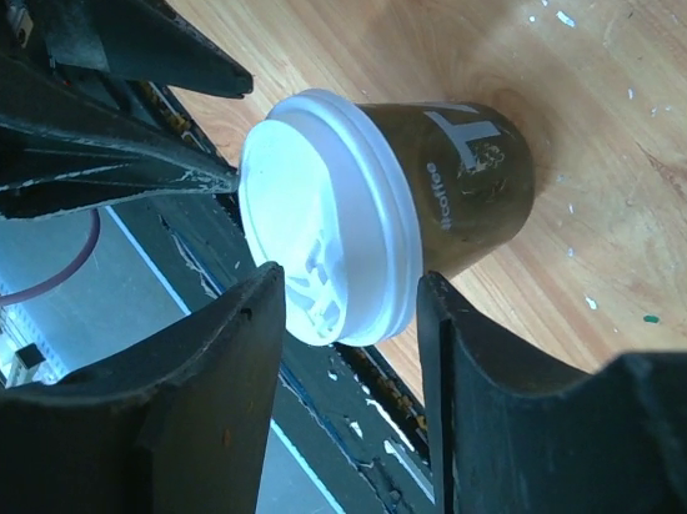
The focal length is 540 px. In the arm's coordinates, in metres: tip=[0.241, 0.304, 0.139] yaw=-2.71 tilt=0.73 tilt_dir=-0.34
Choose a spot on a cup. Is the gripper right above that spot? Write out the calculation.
Cup: at (389, 186)
Spot straight below the gripper: (359, 269)
Error right in the image ≈ 0.002 m
Error up in the image ≈ 0.021 m
Image right, in the arm's axes = (cos(yaw), sin(yaw)) = (cos(-2.71), sin(-2.71)) = (-0.908, -0.418)
Image up, in the arm's axes = (-sin(yaw), cos(yaw)) = (0.418, -0.908)
Move = error right × image right + error up × image up = 0.002 × (-0.908, -0.418) + 0.021 × (0.418, -0.908) = (0.007, -0.020) m
New position = tip + move = (0.241, 0.304) + (0.007, -0.020) = (0.248, 0.284) m
Length of the move = √(0.007² + (-0.020)²) = 0.021 m
Lined up (within 0.02 m)? 0.021 ≥ 0.02, so no
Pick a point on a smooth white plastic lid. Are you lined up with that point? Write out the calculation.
Smooth white plastic lid: at (326, 198)
Spot straight below the gripper: (359, 269)
Error right in the image ≈ -0.013 m
Error up in the image ≈ 0.018 m
Image right, in the arm's axes = (cos(yaw), sin(yaw)) = (cos(-2.71), sin(-2.71)) = (-0.908, -0.418)
Image up, in the arm's axes = (-sin(yaw), cos(yaw)) = (0.418, -0.908)
Move = error right × image right + error up × image up = -0.013 × (-0.908, -0.418) + 0.018 × (0.418, -0.908) = (0.019, -0.011) m
New position = tip + move = (0.241, 0.304) + (0.019, -0.011) = (0.260, 0.293) m
Length of the move = √(0.019² + (-0.011)²) = 0.022 m
Lined up (within 0.02 m)? 0.022 ≥ 0.02, so no
